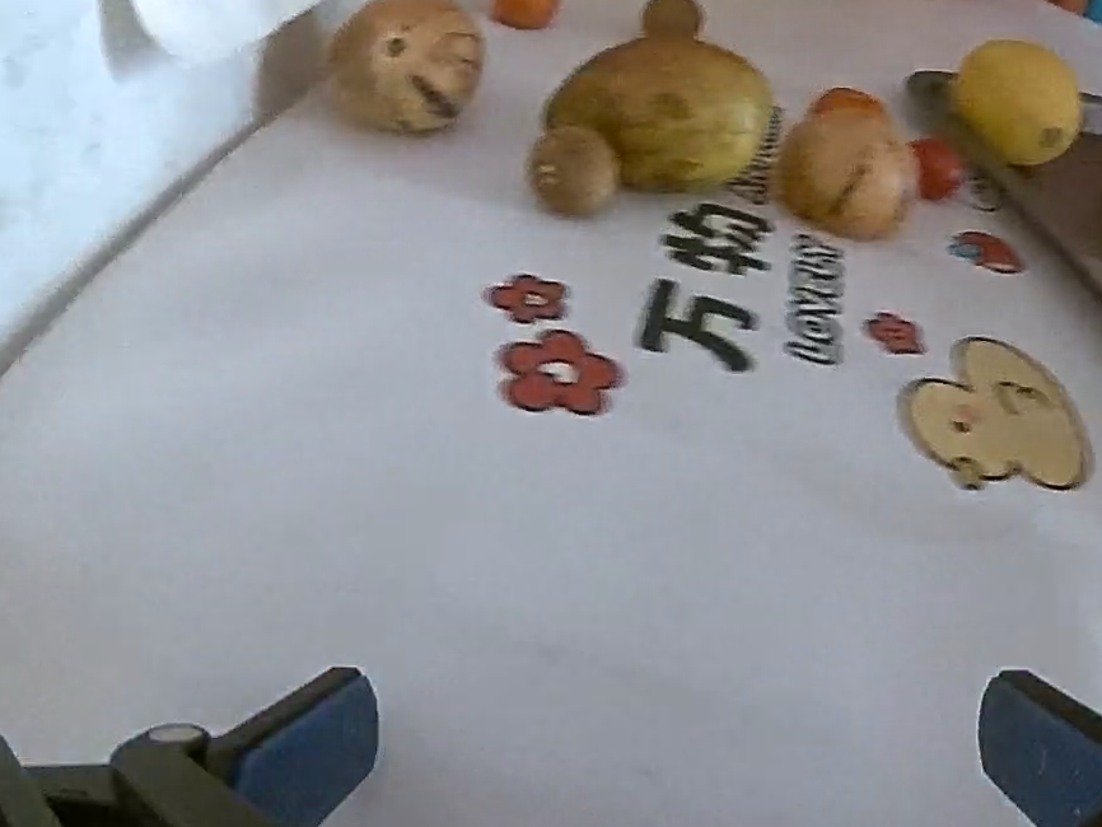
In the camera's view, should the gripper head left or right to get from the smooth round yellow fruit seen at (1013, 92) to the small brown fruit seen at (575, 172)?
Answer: Left.
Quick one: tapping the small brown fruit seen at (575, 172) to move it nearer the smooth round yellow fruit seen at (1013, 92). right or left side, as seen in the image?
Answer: Left.
